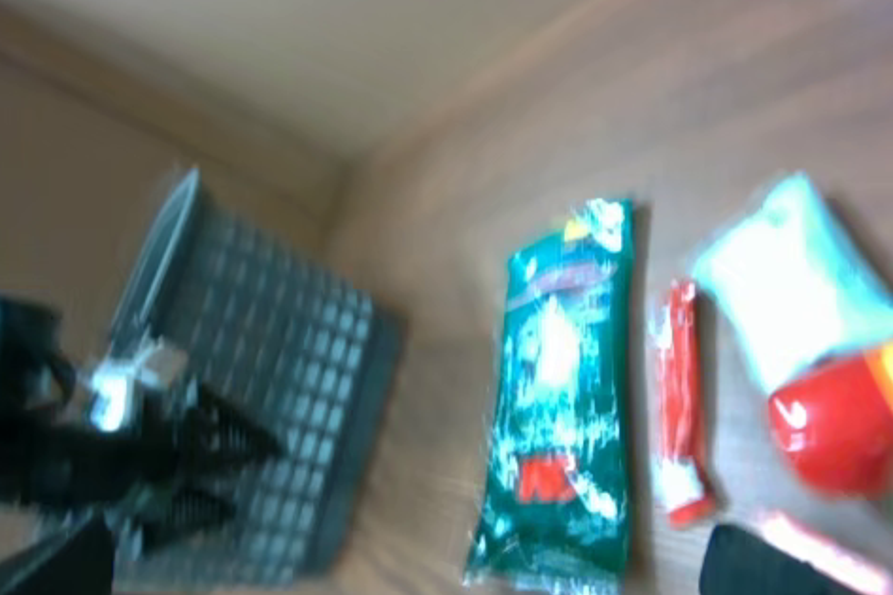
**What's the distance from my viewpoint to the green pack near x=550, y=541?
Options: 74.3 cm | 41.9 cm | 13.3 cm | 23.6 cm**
41.9 cm

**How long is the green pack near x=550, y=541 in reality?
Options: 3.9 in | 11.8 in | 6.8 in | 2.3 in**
11.8 in

